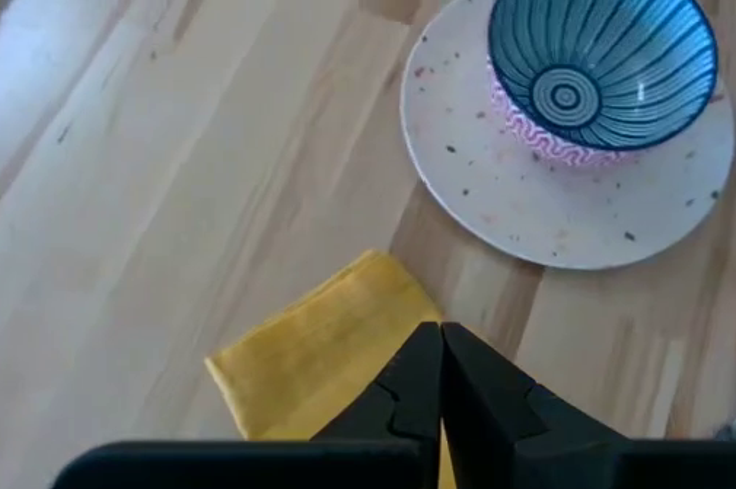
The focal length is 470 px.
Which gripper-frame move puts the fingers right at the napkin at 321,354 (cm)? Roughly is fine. Move the gripper 5 cm to the left, 7 cm down and 12 cm forward.
